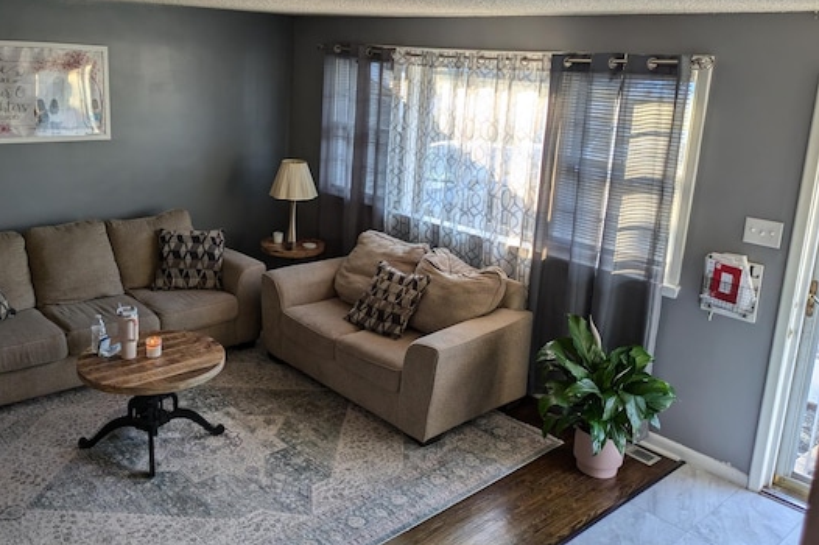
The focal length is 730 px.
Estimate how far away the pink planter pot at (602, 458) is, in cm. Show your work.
Edges: (572, 446), (622, 464)
Actual size: about 25.9 cm
Apparent size = sqrt((622 - 572)^2 + (464 - 446)^2) = 53 px
Depth = focal length * actual size / apparent size = 730 * 25.9 / 53 = 356.7 cm
